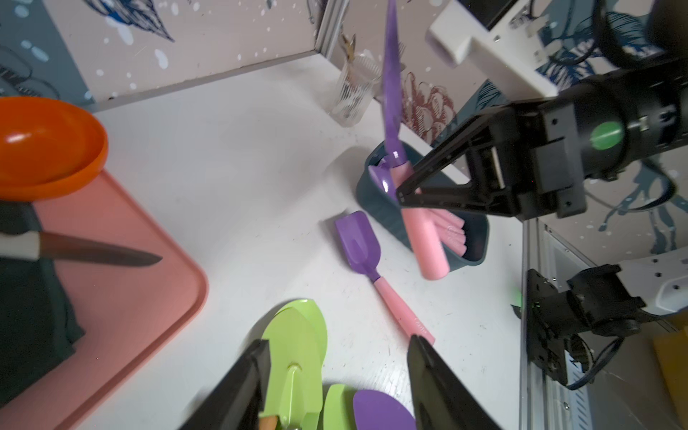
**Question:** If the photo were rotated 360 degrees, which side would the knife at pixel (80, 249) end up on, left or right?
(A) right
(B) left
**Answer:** B

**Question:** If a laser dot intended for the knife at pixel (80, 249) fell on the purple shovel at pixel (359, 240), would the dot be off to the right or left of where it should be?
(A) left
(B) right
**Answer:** B

